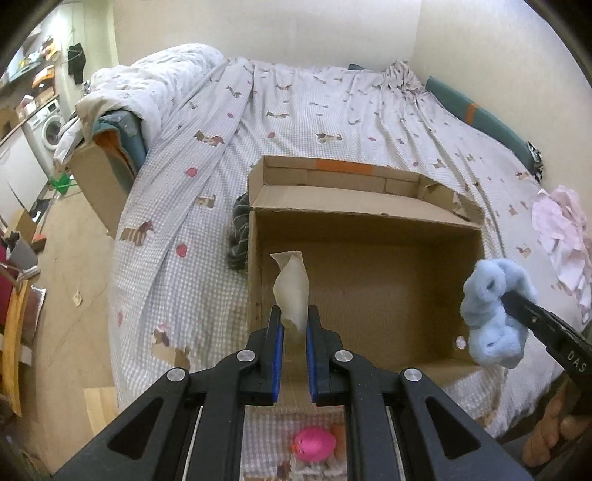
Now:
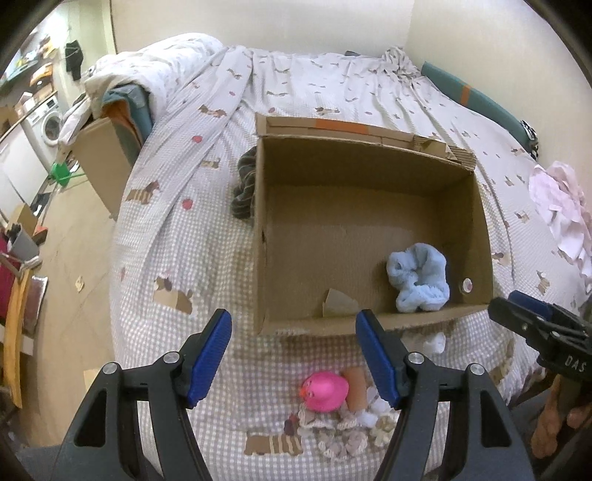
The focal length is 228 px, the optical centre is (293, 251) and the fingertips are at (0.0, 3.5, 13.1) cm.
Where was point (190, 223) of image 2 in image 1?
[185, 273]
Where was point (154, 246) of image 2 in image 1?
[149, 296]
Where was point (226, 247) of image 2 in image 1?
[222, 303]
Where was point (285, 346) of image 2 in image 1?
[278, 406]
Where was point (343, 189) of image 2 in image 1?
[342, 246]
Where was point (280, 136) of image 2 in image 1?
[273, 209]
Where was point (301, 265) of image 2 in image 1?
[296, 328]
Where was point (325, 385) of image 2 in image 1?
[314, 443]
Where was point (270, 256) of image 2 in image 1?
[265, 318]
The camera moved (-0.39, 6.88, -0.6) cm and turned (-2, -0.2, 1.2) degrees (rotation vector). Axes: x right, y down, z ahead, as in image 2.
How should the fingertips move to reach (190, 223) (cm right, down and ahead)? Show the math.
Match in image 1: (185, 273)
Lens distortion: too large to triangulate
Depth by eye ~ 32.4 cm
Right of the camera ~ -15.8 cm
Down from the camera ~ -4.4 cm
From the fingertips = (right, down, depth) - fingertips = (-15.8, -4.4, 32.4) - (0.0, 3.5, 13.1) = (-15.8, -7.9, 19.3) cm
Is that point where the fingertips would close? no
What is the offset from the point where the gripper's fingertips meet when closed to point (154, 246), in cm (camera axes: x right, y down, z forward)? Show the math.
Match in image 1: (149, 296)
Lens distortion: too large to triangulate
Depth by eye ~ 29.1 cm
Right of the camera ~ -20.5 cm
Down from the camera ~ -0.7 cm
From the fingertips = (right, down, depth) - fingertips = (-20.5, -0.7, 29.1) - (0.0, 3.5, 13.1) = (-20.5, -4.2, 16.0) cm
Is that point where the fingertips would close? no
